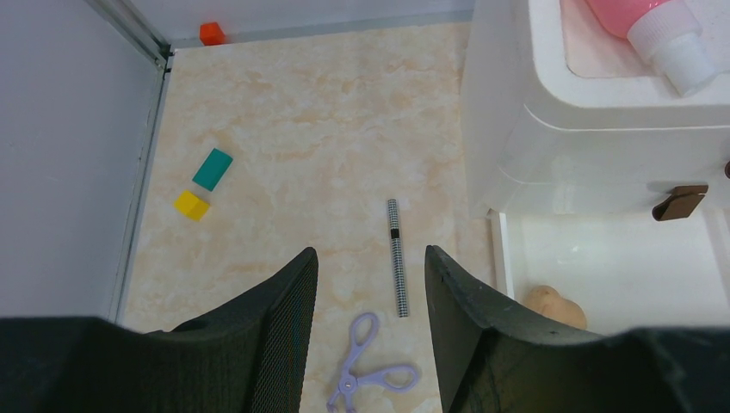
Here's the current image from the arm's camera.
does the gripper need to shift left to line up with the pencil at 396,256 no
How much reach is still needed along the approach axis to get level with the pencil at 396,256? 14 cm
